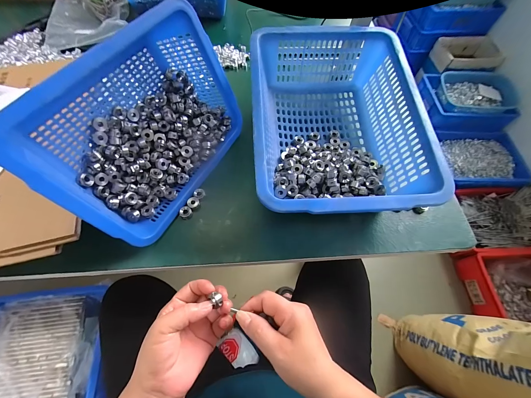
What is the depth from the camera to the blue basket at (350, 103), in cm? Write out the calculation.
Edges: (254, 173), (452, 173)
Actual size parallel to the image plane ≈ 35.1 cm
Size in the image = 452 − 254 = 198 px
Focal length ≈ 240 px
Depth = focal length × actual size ÷ size in the image = 240 × 35.1 ÷ 198 = 42.5 cm
